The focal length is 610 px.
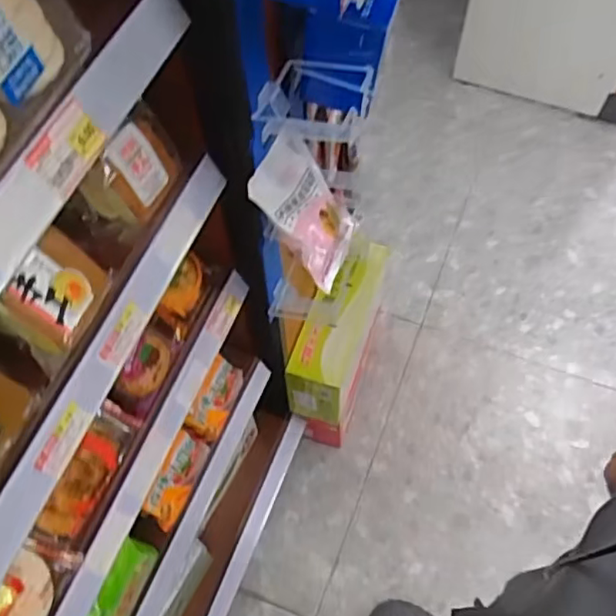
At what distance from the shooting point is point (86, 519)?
70.0 cm

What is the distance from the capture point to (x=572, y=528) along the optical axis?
138.4 centimetres

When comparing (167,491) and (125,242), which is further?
(167,491)

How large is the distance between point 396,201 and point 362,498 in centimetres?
96.2

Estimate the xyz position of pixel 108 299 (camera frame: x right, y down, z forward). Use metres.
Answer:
(-0.187, -0.005, 0.587)

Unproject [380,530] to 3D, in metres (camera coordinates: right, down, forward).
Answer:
(0.174, 0.533, 1.419)

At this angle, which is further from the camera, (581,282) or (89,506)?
(581,282)

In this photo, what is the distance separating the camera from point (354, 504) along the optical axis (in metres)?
1.482

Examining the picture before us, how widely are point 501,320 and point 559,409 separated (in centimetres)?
28.9

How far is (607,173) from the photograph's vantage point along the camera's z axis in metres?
2.123

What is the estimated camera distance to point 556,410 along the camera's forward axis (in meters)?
1.579

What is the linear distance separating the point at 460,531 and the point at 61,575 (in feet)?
3.289

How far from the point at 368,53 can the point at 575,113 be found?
5.699 ft

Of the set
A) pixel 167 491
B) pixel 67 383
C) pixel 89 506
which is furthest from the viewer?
pixel 167 491

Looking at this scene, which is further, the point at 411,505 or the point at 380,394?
the point at 380,394

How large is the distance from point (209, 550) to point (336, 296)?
0.574 metres

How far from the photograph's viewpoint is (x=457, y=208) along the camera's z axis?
6.227 ft

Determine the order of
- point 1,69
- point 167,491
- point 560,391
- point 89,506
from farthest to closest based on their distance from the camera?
1. point 560,391
2. point 167,491
3. point 89,506
4. point 1,69

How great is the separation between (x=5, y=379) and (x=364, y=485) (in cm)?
109.5

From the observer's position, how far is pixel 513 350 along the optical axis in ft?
5.432

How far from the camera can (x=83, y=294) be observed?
1.816ft

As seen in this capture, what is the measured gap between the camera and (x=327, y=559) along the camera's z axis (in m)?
1.416

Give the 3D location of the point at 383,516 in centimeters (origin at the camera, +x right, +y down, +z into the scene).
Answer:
(18.3, 50.2, 143.2)
